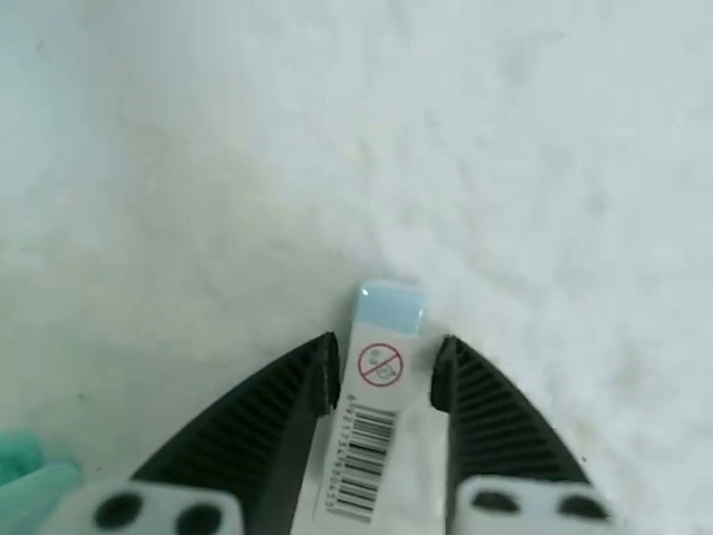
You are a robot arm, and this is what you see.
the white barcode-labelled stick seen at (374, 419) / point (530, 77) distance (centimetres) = 10.0
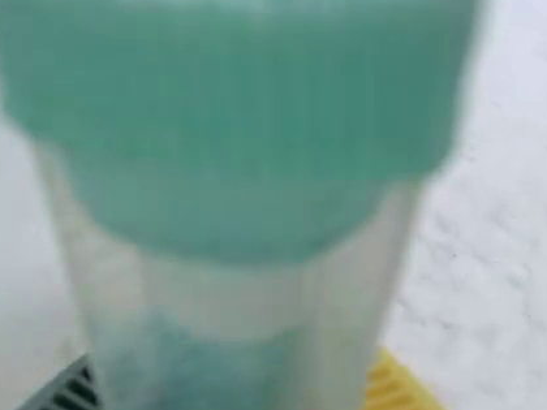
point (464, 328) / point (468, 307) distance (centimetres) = 1.2
